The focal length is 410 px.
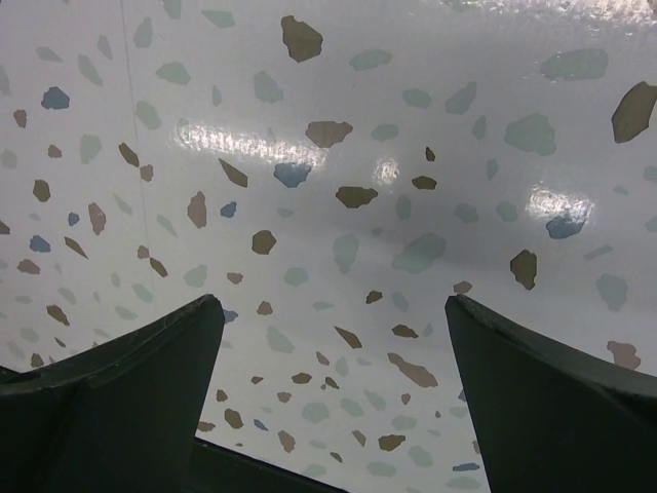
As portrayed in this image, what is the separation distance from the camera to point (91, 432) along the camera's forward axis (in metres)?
0.071

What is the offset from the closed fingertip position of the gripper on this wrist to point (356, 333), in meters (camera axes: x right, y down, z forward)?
(0.012, 0.026, 0.070)

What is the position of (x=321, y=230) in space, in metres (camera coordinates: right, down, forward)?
(-0.007, -0.011, 0.199)

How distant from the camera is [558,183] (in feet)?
0.524

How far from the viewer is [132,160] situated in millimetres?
213

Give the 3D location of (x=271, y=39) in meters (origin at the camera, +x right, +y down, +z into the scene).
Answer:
(-0.027, -0.089, 0.167)

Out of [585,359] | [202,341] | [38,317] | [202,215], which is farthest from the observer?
[38,317]

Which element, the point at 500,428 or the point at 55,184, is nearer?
the point at 500,428

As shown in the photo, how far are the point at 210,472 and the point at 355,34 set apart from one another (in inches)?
12.60

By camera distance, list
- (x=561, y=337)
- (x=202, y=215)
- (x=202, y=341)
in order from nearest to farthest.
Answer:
1. (x=202, y=341)
2. (x=561, y=337)
3. (x=202, y=215)

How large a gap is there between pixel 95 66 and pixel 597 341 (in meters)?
0.272

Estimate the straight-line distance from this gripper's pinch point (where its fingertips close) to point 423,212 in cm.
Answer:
6.2

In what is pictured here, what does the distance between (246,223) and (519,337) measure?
5.80 inches

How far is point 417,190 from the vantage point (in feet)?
0.581

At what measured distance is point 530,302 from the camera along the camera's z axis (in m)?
0.185

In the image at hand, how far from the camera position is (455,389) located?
21.8cm

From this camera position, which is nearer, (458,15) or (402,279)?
(458,15)

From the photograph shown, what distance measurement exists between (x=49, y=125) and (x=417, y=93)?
0.649ft

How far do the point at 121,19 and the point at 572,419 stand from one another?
0.224 m

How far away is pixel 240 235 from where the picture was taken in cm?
21.4

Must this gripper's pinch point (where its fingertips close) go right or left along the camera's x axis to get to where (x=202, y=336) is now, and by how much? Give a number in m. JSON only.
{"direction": "left", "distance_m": 0.041}

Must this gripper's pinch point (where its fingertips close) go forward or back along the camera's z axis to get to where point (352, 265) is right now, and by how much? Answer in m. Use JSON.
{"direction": "forward", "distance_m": 0.053}

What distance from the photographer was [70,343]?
0.300 meters

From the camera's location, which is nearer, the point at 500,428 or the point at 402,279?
the point at 500,428

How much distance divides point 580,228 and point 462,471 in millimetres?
164

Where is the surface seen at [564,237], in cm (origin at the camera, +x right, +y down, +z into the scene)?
(9.5, -0.6, 16.8)

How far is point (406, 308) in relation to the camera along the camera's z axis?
0.205m
